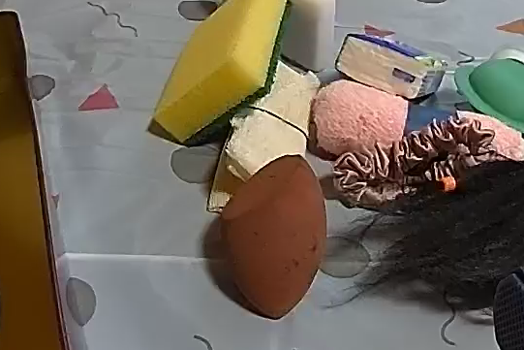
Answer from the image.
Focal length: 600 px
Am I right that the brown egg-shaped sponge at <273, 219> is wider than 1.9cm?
yes
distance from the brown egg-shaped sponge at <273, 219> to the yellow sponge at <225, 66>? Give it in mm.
roughly 99mm
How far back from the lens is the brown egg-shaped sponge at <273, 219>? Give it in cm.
roughly 24.9cm
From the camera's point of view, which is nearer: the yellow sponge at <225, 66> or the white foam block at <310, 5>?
the yellow sponge
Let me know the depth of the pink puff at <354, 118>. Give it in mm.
roughly 329mm
